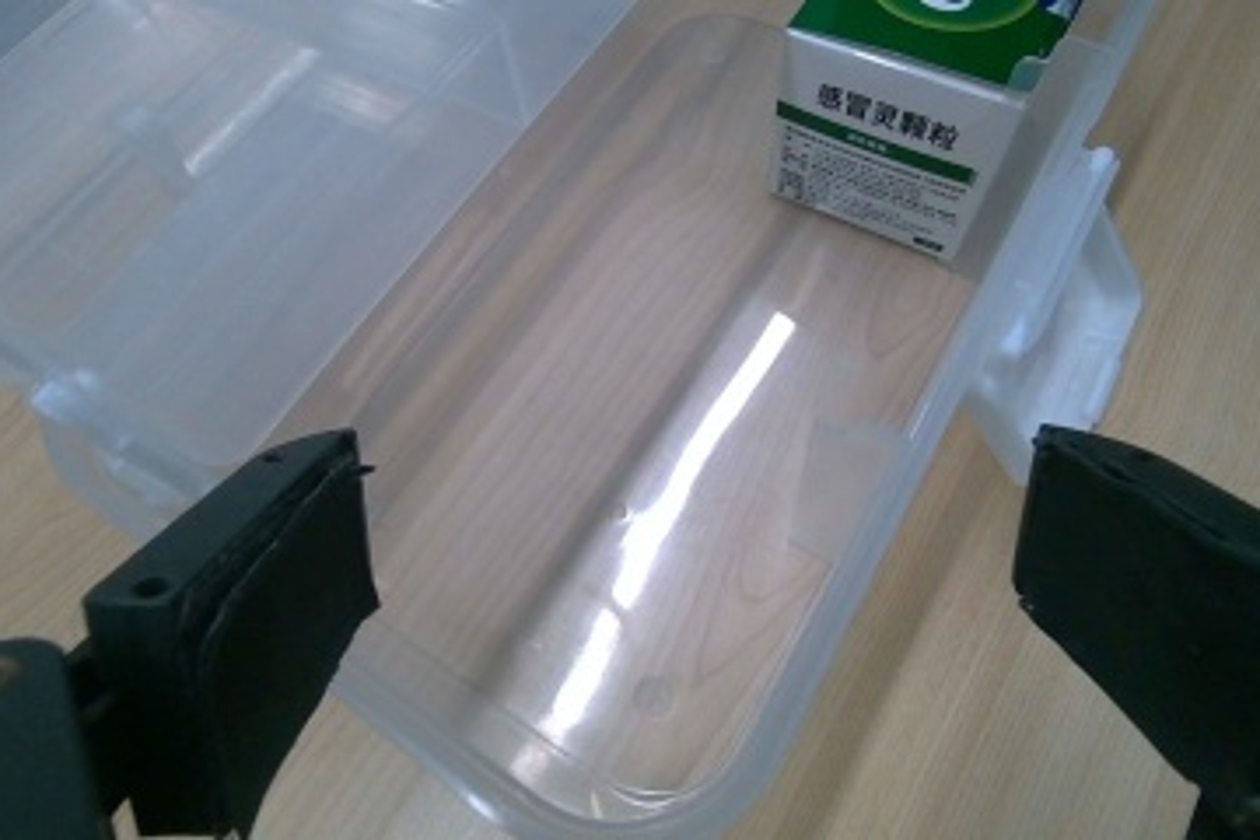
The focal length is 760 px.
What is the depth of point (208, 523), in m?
0.07
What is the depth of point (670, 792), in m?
0.22
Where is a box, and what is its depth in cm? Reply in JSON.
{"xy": [911, 71], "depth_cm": 22.3}
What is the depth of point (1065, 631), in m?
0.09
